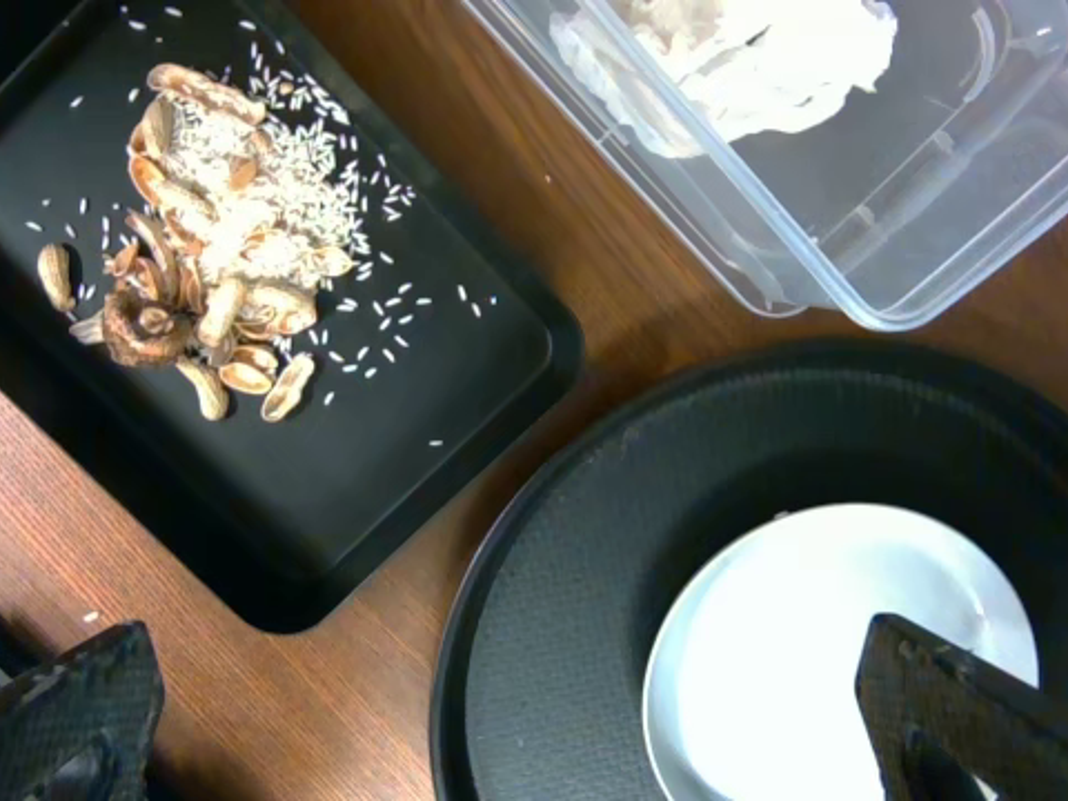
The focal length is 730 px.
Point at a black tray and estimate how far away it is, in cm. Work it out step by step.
Pixel: (283, 503)
Opposite edges: (34, 417), (359, 91)
Size in pixels = √((359 - 34)² + (417 - 91)²) = 460 px
Real size ≈ 19.4 cm
Distance from the camera = focal length · real size / size in pixels = 730 · 19.4 / 460 = 30.8 cm
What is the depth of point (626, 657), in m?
0.35
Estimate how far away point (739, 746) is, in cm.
34.5
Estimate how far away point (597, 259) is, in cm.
33.0
